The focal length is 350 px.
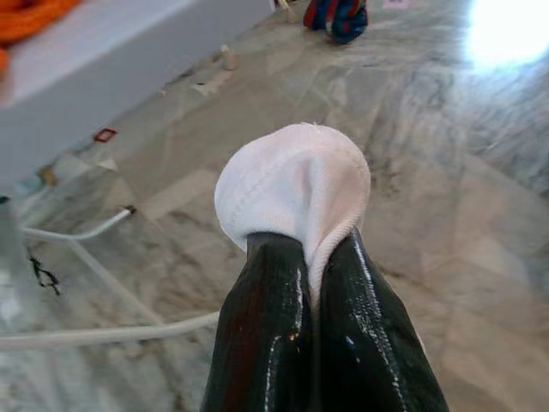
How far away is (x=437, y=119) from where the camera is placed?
1200 mm

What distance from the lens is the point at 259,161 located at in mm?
85

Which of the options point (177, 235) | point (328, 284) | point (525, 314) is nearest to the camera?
point (328, 284)

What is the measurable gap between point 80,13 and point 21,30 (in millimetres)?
43

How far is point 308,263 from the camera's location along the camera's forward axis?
0.069 metres

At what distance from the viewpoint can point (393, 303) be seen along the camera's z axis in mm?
62

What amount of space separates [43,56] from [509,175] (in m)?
1.138

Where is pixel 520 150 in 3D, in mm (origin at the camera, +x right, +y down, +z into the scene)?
(745, -166, 1061)

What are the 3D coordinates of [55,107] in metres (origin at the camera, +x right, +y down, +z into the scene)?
(-0.132, -0.058, 0.206)

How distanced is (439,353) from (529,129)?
2.628 ft

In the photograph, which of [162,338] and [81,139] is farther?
[162,338]

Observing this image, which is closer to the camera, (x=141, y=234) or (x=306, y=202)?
(x=306, y=202)

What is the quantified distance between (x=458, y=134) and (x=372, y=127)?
276 millimetres

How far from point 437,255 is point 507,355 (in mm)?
258

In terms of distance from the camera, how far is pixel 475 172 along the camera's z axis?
1033 millimetres

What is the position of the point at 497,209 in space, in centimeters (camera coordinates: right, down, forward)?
(60.0, 1.4, 94.1)

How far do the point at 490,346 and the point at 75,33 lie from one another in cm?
92.9

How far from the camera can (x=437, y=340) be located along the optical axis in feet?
2.598

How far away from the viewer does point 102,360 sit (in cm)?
84.8

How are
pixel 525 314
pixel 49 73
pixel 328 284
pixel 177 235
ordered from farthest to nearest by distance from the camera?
pixel 177 235 > pixel 525 314 > pixel 49 73 > pixel 328 284

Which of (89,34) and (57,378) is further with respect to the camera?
(57,378)

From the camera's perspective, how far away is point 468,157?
1.072 m

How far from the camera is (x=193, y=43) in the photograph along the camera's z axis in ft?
0.844
